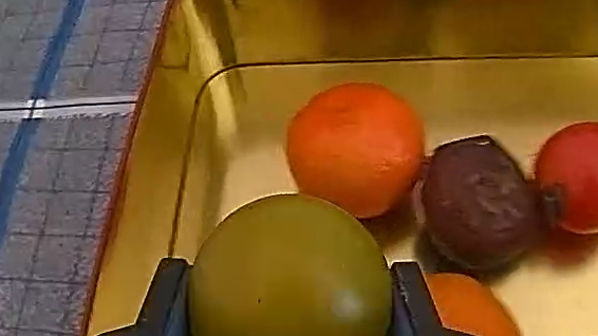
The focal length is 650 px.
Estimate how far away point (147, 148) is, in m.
0.167
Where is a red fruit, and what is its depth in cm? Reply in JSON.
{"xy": [589, 176], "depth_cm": 16.3}
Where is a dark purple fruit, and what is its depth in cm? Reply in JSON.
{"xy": [479, 203], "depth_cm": 16.3}
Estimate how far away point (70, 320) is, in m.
0.183
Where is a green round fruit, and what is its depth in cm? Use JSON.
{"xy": [289, 295], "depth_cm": 9.5}
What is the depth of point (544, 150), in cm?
17.2
